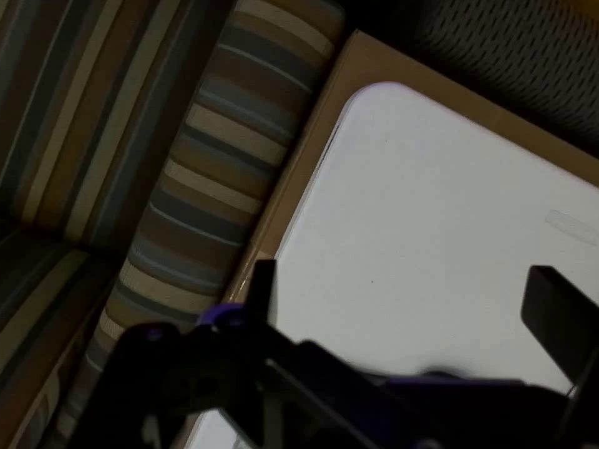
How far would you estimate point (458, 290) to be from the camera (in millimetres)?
526

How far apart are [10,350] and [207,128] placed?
1.117 ft

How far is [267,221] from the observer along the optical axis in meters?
0.524

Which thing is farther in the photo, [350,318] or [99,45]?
[99,45]

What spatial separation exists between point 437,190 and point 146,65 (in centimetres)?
46.2

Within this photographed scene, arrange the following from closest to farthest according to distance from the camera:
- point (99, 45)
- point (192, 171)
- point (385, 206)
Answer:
point (385, 206)
point (192, 171)
point (99, 45)

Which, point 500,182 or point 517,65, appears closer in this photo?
point 500,182

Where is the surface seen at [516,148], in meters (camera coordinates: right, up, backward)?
(0.241, 0.084, -0.499)

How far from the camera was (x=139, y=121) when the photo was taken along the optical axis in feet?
2.273

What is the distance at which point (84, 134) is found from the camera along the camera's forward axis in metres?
0.690

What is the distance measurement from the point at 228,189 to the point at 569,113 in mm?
437

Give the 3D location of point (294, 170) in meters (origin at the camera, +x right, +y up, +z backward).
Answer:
(-0.006, 0.060, -0.511)

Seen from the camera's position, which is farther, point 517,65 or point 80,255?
point 80,255

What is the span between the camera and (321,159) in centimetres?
49.3

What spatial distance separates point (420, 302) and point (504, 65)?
306mm

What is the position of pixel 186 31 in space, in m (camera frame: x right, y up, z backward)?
(-0.165, 0.284, -0.684)

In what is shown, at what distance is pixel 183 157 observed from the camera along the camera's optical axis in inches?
21.08

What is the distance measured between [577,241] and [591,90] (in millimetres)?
191

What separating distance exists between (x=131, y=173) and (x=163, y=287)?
0.777 feet

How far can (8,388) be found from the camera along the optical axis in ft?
1.701

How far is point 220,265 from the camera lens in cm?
55.9

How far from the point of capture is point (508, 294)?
532 millimetres

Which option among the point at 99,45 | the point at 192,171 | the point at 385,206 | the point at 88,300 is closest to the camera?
the point at 385,206
